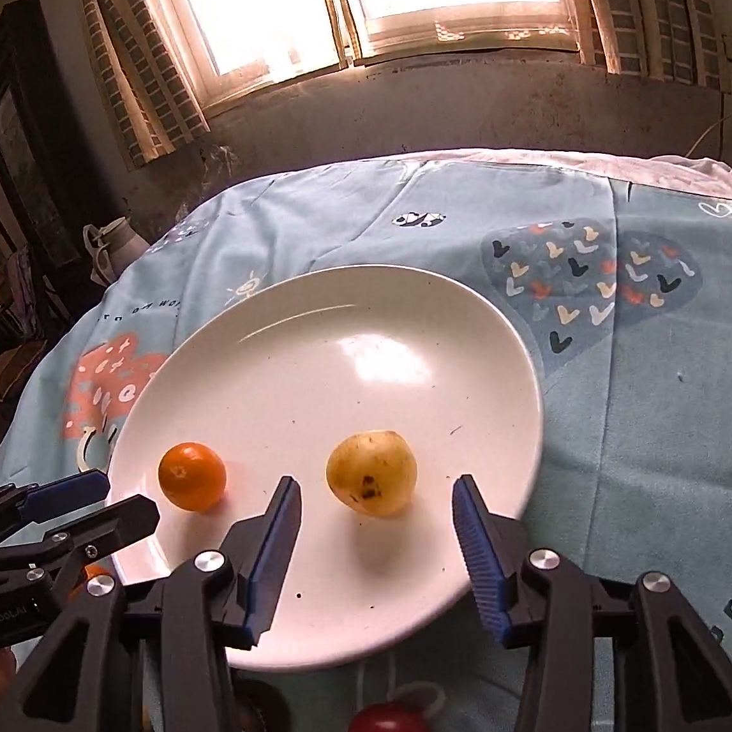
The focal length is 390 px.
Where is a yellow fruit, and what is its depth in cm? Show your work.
Location: (372, 470)
Edges: (326, 473), (417, 473)
Span in pixels = 417 − 326 = 91 px
Real span ≈ 3.8 cm
Depth = focal length × real span / span in pixels = 390 × 3.8 / 91 = 16.3 cm
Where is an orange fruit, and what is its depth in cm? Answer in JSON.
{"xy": [191, 472], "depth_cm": 18.7}
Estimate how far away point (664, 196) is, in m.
0.293
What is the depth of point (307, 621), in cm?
14.7
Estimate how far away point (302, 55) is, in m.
0.712
